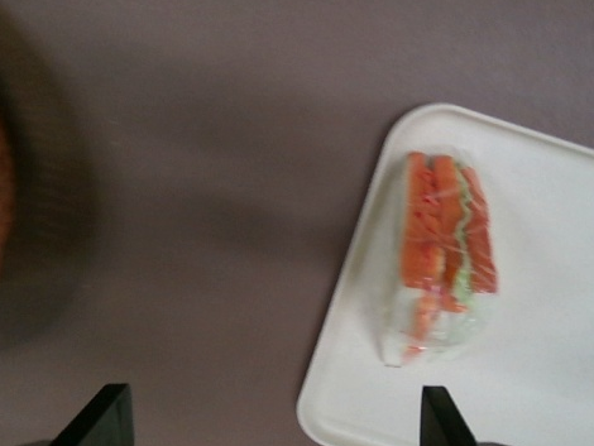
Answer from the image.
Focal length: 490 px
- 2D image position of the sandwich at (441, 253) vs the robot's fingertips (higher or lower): higher
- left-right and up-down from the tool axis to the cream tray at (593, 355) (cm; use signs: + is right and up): [+20.7, -6.2]
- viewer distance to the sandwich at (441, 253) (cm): 27.9
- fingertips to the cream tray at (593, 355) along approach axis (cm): 17.0
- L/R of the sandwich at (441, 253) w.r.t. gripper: right
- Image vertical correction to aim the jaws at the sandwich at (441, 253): up
